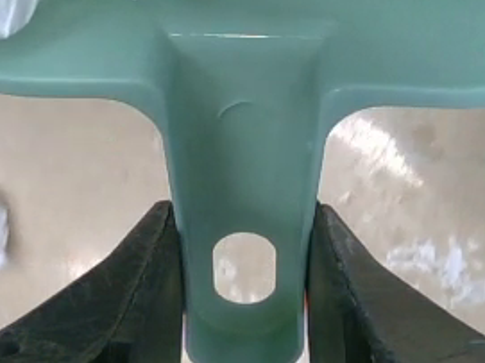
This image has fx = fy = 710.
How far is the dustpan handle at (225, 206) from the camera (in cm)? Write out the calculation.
Real size ≈ 2.4 cm
Opposite edges: (176, 206), (314, 206)
Size in pixels = 314 - 176 = 138 px
Distance = focal length * real size / size in pixels = 710 * 2.4 / 138 = 12.3 cm
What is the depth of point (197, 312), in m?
0.141
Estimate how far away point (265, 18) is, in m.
0.116
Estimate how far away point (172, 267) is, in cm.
10.6
